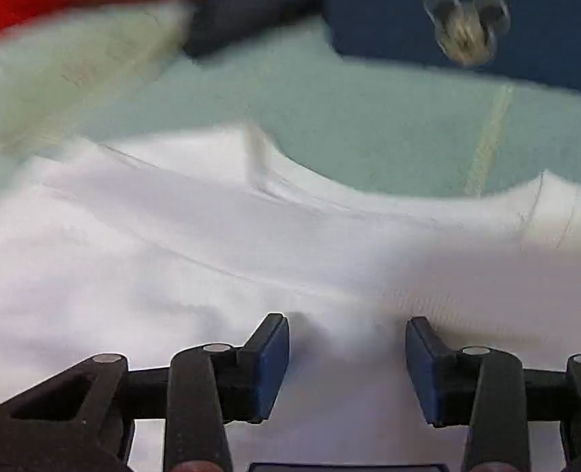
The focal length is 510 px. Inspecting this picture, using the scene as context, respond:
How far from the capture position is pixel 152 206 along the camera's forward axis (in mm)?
277

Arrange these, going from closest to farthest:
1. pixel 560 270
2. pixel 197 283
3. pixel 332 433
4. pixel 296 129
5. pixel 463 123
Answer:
pixel 332 433
pixel 560 270
pixel 197 283
pixel 463 123
pixel 296 129

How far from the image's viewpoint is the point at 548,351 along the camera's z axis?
17.0 centimetres

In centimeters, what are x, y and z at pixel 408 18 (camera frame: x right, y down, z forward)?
(6.6, -12.6, 26.8)

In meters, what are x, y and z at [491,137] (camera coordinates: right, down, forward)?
(0.112, -0.055, 0.265)

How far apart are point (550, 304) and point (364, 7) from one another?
20.1cm

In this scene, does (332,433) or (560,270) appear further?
(560,270)

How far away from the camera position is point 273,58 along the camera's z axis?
0.38 meters

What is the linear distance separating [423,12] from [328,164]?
0.10m

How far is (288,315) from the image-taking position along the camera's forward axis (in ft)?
0.68

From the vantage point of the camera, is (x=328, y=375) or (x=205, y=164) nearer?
(x=328, y=375)

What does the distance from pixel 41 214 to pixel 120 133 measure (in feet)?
0.32

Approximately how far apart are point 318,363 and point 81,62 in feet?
1.50

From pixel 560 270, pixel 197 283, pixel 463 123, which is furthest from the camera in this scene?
pixel 463 123

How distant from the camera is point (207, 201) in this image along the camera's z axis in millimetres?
268

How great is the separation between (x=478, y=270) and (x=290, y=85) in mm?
207

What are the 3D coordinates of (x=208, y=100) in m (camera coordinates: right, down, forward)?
(-0.062, -0.099, 0.363)

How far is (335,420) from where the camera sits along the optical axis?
175 mm

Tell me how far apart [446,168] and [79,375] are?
8.49 inches

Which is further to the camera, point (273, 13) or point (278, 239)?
point (273, 13)

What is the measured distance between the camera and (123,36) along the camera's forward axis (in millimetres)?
517

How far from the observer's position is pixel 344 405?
0.586ft

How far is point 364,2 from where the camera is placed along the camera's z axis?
27.8cm
